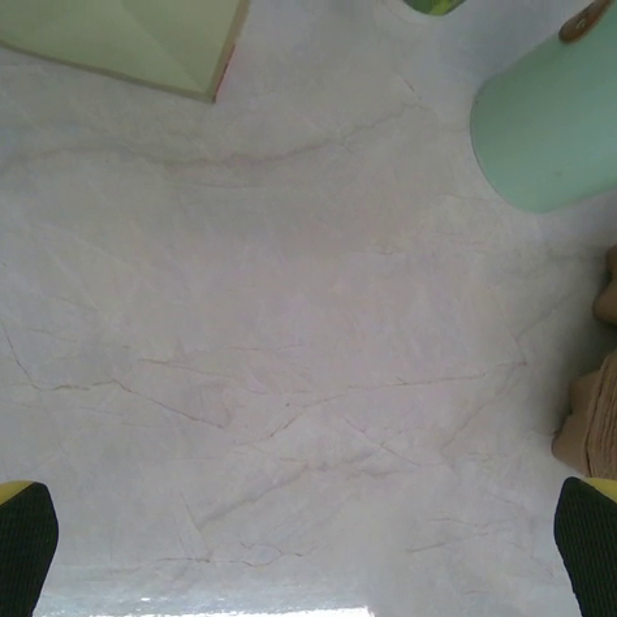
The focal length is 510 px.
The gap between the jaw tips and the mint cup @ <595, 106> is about 27.5 centimeters.
